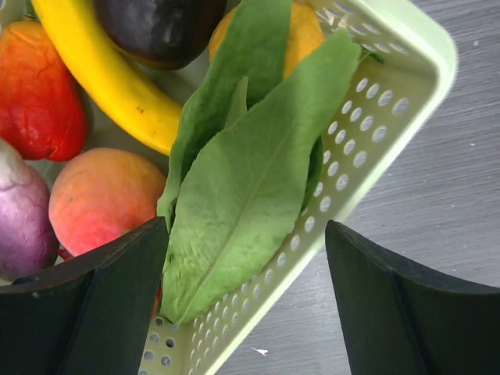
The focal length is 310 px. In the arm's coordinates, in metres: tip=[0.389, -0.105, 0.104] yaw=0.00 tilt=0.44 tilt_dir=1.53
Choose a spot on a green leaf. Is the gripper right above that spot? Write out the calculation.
Green leaf: at (242, 193)
Where the gripper would land: (245, 214)
Offset right in the image ≈ -0.002 m
Offset up in the image ≈ 0.014 m
Image right, in the arm's axes = (cos(yaw), sin(yaw)) = (cos(0.00), sin(0.00)) = (1.000, 0.000)
Image up, in the arm's axes = (-sin(yaw), cos(yaw)) = (0.000, 1.000)
Move = offset right × image right + offset up × image up = -0.002 × (1.000, 0.000) + 0.014 × (0.000, 1.000) = (-0.002, 0.014) m
New position = tip + move = (0.389, -0.105) + (-0.002, 0.014) = (0.387, -0.091) m
Distance to move = √((-0.002)² + 0.014²) = 0.014 m
Lined up (within 0.02 m)? 0.014 < 0.02, so yes
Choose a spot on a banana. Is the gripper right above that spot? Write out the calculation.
Banana: at (123, 93)
Where the gripper would land: (245, 214)
Offset right in the image ≈ -0.066 m
Offset up in the image ≈ 0.055 m
Image right, in the arm's axes = (cos(yaw), sin(yaw)) = (cos(0.00), sin(0.00)) = (1.000, 0.000)
Image up, in the arm's axes = (-sin(yaw), cos(yaw)) = (0.000, 1.000)
Move = offset right × image right + offset up × image up = -0.066 × (1.000, 0.000) + 0.055 × (0.000, 1.000) = (-0.066, 0.055) m
New position = tip + move = (0.389, -0.105) + (-0.066, 0.055) = (0.323, -0.050) m
Distance to move = √((-0.066)² + 0.055²) = 0.086 m
Lined up (within 0.02 m)? 0.086 ≥ 0.02, so no
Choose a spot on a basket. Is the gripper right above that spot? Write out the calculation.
Basket: at (394, 94)
Where the gripper would land: (245, 214)
Offset right in the image ≈ 0.069 m
Offset up in the image ≈ 0.059 m
Image right, in the arm's axes = (cos(yaw), sin(yaw)) = (cos(0.00), sin(0.00)) = (1.000, 0.000)
Image up, in the arm's axes = (-sin(yaw), cos(yaw)) = (0.000, 1.000)
Move = offset right × image right + offset up × image up = 0.069 × (1.000, 0.000) + 0.059 × (0.000, 1.000) = (0.069, 0.059) m
New position = tip + move = (0.389, -0.105) + (0.069, 0.059) = (0.458, -0.046) m
Distance to move = √(0.069² + 0.059²) = 0.091 m
Lined up (within 0.02 m)? 0.091 ≥ 0.02, so no
